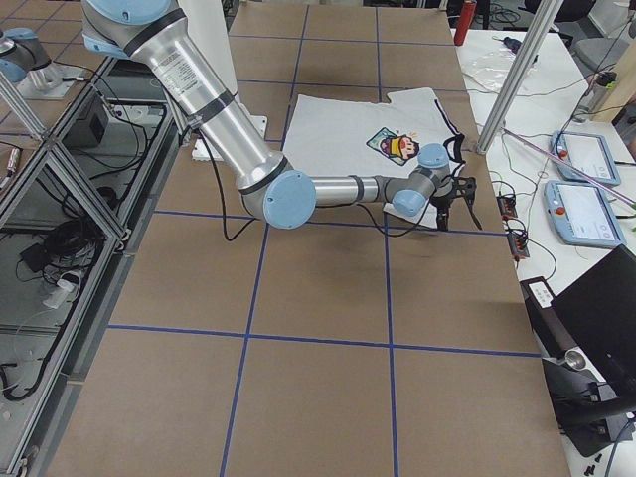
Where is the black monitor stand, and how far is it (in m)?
(590, 411), 0.887 m
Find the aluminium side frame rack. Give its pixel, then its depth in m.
(73, 187), 1.729 m
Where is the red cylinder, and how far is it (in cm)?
(467, 15), 197.9 cm
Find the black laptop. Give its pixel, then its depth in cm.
(596, 312), 87.8 cm
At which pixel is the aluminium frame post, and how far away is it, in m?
(545, 15), 1.013 m
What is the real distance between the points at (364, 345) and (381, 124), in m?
0.927
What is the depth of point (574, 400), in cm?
98.7
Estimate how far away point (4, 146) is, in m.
1.483
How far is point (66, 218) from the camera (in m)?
2.109
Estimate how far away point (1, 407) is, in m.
1.574
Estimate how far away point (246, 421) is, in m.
0.899
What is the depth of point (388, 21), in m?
2.062
